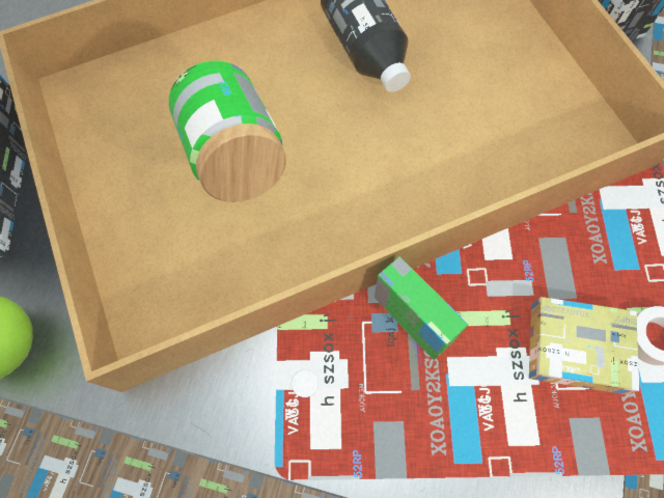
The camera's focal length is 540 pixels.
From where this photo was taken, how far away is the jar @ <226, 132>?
Approximately 44 cm

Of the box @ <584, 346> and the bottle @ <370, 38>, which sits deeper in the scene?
The bottle

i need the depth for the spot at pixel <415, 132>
Approximately 61 cm

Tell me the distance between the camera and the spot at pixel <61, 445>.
Approximately 121 cm

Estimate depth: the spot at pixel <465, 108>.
Approximately 62 cm

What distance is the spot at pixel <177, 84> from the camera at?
Approximately 49 cm

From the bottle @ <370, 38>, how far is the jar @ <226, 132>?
Approximately 23 cm

